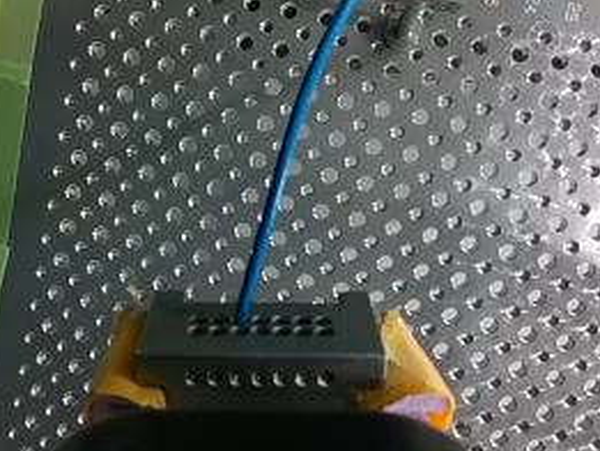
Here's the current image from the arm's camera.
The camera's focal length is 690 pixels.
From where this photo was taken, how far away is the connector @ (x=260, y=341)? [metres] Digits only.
0.120
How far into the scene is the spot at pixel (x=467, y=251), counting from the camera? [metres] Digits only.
0.377
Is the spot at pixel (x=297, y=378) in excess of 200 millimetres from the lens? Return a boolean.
false
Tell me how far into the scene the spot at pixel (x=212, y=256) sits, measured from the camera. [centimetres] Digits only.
38.5
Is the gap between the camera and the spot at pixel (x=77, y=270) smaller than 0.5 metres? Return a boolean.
true
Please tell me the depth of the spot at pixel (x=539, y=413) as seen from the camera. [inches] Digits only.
15.2
